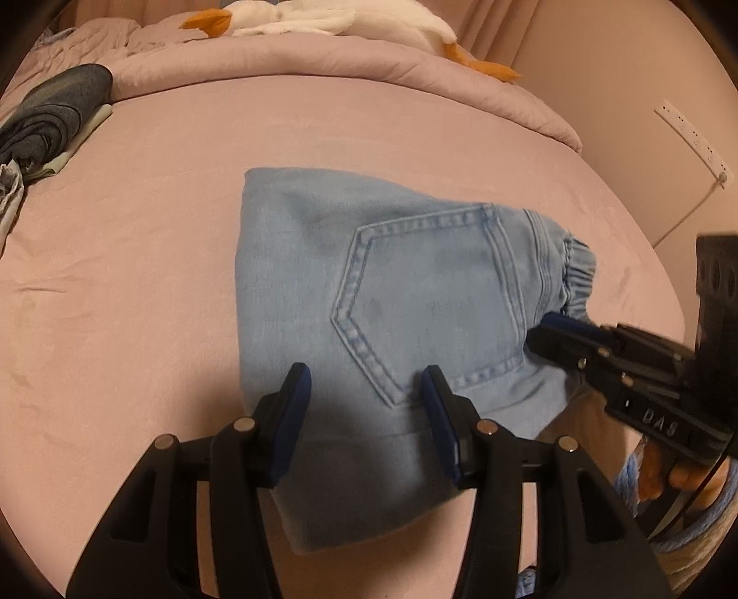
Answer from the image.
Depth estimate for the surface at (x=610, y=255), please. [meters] 0.294 meters
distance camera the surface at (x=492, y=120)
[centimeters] 45.4 centimeters
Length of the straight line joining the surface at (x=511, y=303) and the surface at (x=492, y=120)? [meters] 0.514 meters
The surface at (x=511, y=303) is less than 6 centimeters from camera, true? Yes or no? no
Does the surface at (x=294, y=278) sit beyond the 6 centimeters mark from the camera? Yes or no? yes
